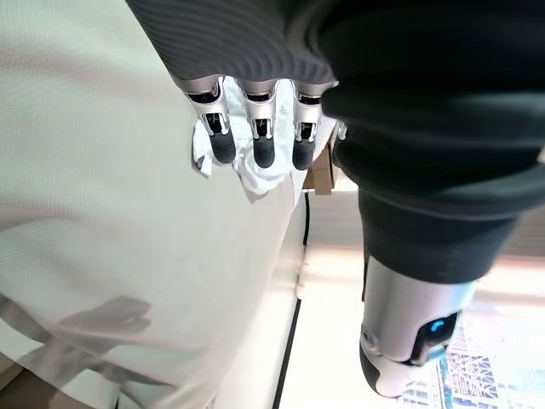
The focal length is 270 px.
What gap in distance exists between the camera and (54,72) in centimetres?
20.6

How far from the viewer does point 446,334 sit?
2.83 inches

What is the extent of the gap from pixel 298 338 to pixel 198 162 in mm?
2289

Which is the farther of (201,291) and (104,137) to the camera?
(201,291)

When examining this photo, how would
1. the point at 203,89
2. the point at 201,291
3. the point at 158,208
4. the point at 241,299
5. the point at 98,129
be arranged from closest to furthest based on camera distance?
1. the point at 203,89
2. the point at 98,129
3. the point at 158,208
4. the point at 201,291
5. the point at 241,299

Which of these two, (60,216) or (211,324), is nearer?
(60,216)

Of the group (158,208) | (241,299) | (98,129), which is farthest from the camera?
(241,299)

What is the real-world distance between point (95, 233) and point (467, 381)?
2048mm

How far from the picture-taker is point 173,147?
1.045 feet

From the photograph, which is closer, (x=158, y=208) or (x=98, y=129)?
(x=98, y=129)

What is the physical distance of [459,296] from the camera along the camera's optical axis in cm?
6.5

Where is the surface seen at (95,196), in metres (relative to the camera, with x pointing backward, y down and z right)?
(-0.258, -0.025, -0.179)

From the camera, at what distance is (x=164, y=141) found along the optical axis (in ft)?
1.003

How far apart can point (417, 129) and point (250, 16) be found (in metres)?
0.044

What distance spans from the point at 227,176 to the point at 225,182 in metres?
0.011

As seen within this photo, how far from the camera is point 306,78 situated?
0.083m

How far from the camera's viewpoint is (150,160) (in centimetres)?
29.4

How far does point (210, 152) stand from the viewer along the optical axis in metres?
0.370

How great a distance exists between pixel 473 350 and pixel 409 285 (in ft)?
6.943

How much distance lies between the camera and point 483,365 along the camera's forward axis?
1.613 m

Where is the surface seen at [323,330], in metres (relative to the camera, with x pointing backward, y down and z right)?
(-2.365, 0.946, 0.365)

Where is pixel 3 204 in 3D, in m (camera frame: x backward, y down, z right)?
(-0.222, -0.015, -0.233)

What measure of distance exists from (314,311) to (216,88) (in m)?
2.551
